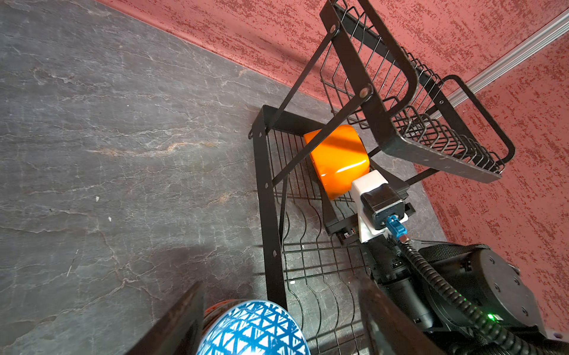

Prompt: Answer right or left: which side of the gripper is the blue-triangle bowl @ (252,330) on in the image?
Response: left

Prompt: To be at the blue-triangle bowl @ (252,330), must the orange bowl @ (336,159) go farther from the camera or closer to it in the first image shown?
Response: closer

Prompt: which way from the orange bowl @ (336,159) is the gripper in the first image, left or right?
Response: left

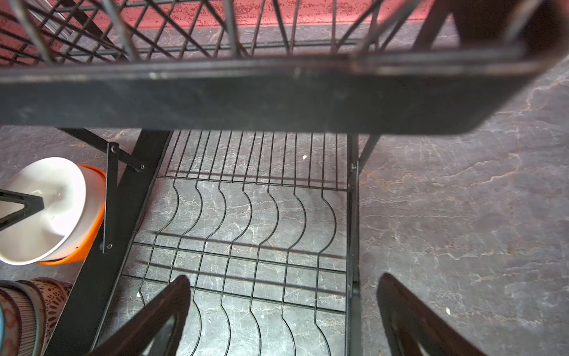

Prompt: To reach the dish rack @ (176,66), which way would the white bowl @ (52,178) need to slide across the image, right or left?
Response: right

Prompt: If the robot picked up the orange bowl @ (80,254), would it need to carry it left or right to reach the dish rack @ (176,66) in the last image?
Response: right

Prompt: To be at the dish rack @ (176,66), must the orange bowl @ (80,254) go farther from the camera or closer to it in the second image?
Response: closer

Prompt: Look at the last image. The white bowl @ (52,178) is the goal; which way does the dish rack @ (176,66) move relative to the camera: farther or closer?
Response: farther

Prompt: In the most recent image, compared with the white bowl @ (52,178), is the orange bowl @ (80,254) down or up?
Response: down

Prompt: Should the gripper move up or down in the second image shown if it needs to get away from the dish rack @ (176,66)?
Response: down

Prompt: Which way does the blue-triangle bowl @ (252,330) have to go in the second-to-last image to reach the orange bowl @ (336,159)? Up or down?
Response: up

